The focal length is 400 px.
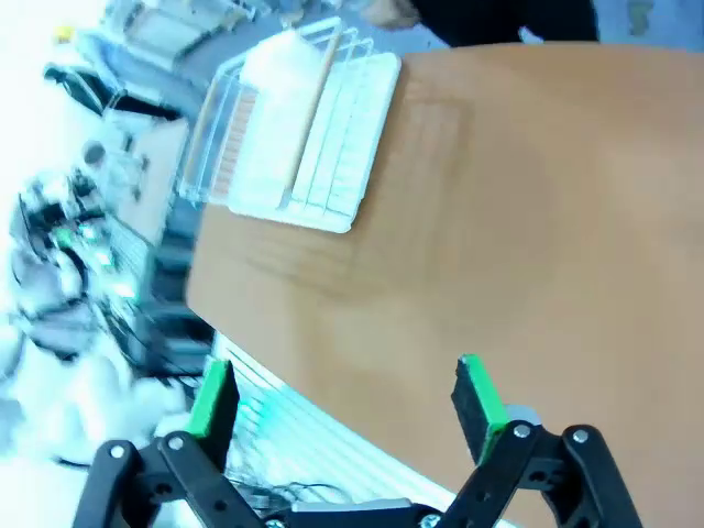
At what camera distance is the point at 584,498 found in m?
0.079

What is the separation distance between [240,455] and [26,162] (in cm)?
429.3

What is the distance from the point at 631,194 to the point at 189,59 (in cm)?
549.1

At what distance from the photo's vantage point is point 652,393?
0.969 feet

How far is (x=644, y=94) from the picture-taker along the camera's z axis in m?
0.334

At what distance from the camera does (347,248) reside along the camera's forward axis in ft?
2.073

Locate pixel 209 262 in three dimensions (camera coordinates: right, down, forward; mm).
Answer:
(-365, -24, 978)

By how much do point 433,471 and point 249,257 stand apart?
583 mm

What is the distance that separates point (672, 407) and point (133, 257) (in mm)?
2126

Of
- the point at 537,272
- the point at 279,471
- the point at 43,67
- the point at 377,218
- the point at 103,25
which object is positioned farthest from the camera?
the point at 103,25

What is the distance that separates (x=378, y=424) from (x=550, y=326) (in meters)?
0.269

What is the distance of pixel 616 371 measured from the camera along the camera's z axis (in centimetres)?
32.7

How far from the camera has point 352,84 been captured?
0.654 metres

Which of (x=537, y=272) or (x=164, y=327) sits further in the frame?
(x=164, y=327)

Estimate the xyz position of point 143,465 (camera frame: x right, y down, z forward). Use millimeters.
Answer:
(-61, 57, 96)

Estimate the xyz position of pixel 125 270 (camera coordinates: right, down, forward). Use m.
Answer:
(-1.215, -0.008, 1.911)

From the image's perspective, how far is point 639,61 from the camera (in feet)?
1.093

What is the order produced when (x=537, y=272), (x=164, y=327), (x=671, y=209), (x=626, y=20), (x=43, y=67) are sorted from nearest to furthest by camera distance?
(x=671, y=209), (x=537, y=272), (x=626, y=20), (x=164, y=327), (x=43, y=67)

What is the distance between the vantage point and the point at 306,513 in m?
0.085

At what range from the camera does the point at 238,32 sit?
3446 mm

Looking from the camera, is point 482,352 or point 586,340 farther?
point 482,352

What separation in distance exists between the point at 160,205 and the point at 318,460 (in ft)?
5.031

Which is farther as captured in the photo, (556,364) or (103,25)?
(103,25)
